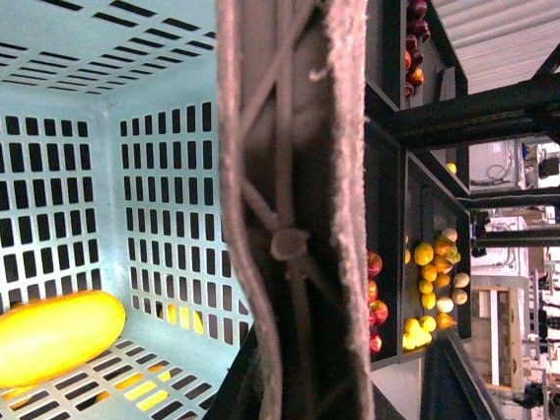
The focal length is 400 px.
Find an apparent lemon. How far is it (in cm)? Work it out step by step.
Location: (43, 334)
Edges: (34, 301), (61, 375)
Span in the image = √((61 - 34)² + (375 - 301)²) = 79 px
Actual span ≈ 5.8 cm
Depth = focal length · actual span / span in the image = 400 · 5.8 / 79 = 29.4 cm
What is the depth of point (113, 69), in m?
0.246
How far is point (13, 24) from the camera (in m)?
0.178
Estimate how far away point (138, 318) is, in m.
0.347
